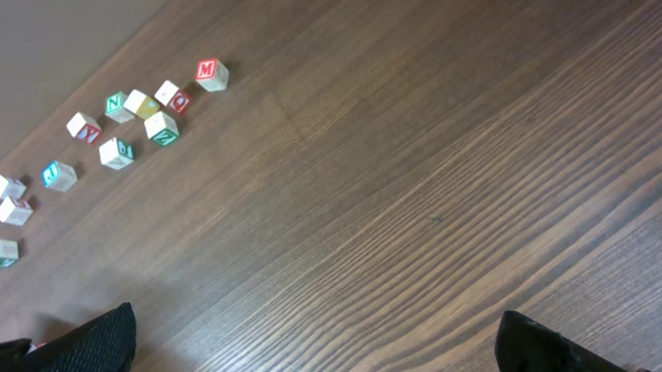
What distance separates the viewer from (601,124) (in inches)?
14.01

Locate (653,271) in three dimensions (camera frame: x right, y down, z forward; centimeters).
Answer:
(26.2, 7.0, 31.2)

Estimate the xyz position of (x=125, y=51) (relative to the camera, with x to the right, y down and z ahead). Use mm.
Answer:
(-334, -219, 592)

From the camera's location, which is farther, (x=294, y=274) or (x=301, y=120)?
(x=301, y=120)

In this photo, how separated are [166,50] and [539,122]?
1.689ft

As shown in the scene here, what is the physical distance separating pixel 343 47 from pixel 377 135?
13.1 cm

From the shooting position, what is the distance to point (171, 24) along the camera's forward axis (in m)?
0.58

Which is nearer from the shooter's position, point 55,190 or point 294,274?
point 294,274

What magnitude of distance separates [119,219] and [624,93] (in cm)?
58.9

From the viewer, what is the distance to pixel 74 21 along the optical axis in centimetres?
53.9

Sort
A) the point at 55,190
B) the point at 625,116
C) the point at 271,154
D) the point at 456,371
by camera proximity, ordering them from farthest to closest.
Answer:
1. the point at 55,190
2. the point at 271,154
3. the point at 625,116
4. the point at 456,371

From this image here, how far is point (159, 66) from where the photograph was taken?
0.56 metres

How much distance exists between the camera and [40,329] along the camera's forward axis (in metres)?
0.47

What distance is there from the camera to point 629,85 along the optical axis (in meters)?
0.36

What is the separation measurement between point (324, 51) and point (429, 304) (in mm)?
323

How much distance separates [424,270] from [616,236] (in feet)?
0.53

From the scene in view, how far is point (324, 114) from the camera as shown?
446mm

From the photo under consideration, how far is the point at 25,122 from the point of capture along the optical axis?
600 millimetres

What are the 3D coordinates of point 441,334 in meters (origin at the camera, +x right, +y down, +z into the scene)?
(0.100, 0.135, 0.342)

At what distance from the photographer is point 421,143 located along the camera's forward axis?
401mm

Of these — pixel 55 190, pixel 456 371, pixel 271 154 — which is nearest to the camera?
pixel 456 371

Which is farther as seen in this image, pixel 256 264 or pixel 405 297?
pixel 256 264

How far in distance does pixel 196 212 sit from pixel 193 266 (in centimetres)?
6.7
